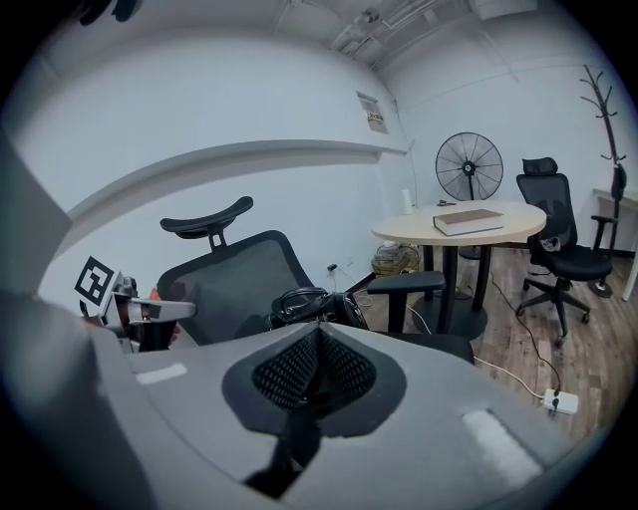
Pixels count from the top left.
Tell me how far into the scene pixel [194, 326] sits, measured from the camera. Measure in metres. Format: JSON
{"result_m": 0.35}
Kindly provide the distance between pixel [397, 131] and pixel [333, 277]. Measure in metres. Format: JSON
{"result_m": 2.09}
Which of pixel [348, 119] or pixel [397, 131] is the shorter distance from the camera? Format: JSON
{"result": "pixel [348, 119]"}
